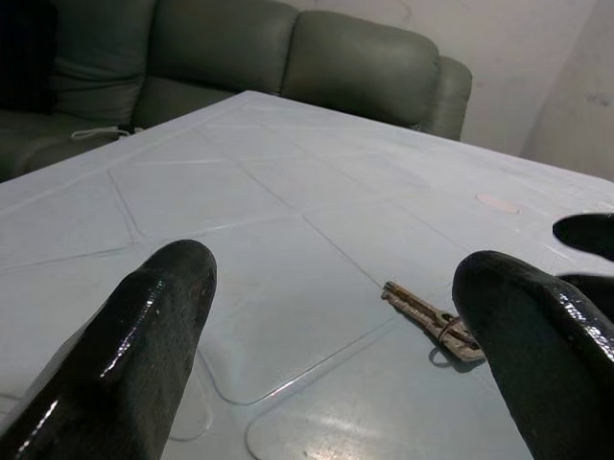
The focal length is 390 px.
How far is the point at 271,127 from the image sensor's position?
1.787ft

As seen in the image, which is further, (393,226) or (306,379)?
(393,226)

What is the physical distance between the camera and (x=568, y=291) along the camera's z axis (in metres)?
0.071

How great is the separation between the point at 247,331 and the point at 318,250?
0.093 metres

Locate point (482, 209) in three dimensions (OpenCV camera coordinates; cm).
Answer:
(18.5, -2.2, 42.5)

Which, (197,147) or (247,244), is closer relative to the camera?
(247,244)

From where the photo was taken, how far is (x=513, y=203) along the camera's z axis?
481 millimetres

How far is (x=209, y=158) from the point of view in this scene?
37.0cm

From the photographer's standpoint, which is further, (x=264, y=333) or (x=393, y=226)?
(x=393, y=226)

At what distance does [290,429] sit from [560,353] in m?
0.102

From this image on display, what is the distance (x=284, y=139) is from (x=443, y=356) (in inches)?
14.63

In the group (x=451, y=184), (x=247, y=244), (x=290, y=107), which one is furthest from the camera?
(x=290, y=107)

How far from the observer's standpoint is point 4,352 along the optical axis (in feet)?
0.450

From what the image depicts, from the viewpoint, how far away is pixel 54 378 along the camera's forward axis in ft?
0.182

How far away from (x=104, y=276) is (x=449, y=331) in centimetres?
17.3

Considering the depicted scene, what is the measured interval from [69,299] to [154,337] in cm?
12.9

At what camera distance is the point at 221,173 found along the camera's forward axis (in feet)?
1.117

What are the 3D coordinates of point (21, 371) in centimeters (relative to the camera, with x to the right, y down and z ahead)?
(-9.9, 4.8, 13.2)

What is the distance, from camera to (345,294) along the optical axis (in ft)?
0.719

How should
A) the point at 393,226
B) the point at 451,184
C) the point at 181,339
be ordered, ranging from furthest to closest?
the point at 451,184 > the point at 393,226 > the point at 181,339

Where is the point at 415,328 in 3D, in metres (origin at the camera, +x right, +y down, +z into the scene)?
(0.054, 0.052, 0.205)

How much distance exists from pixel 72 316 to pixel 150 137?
0.885 feet

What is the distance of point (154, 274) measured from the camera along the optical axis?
7.5cm
